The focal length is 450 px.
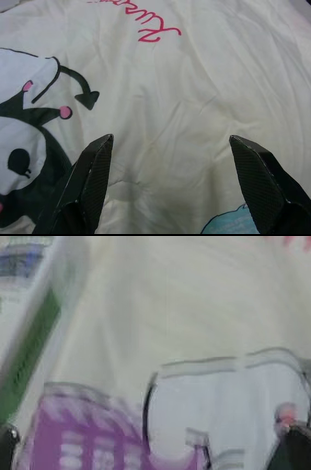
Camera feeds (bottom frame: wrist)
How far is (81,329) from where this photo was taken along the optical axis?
0.224 m

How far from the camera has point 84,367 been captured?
0.692 feet

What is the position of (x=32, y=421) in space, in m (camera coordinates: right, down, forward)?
(-0.051, 0.028, 0.184)

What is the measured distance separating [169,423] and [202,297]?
85mm

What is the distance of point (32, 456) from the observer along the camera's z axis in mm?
175

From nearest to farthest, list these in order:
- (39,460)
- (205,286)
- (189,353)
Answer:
(39,460)
(189,353)
(205,286)

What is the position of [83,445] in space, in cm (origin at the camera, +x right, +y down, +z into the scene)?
(-3.0, 3.8, 18.4)

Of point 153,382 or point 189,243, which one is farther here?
point 189,243

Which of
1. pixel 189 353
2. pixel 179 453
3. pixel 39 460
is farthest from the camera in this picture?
pixel 189 353

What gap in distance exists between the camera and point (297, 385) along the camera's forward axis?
0.231m

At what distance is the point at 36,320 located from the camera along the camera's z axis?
0.647ft

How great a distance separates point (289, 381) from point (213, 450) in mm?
58

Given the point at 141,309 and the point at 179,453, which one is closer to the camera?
the point at 179,453

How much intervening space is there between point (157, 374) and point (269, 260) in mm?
119

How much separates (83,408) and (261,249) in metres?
0.164

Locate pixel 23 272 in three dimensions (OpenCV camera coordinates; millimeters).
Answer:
(-59, -35, 202)

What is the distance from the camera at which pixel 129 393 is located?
0.688ft

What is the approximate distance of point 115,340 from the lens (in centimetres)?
22.7

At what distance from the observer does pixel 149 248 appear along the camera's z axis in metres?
0.284

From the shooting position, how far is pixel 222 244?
11.59 inches

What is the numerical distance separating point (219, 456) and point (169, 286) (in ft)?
0.343

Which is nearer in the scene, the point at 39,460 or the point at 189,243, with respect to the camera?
the point at 39,460

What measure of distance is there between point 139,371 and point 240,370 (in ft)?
0.165
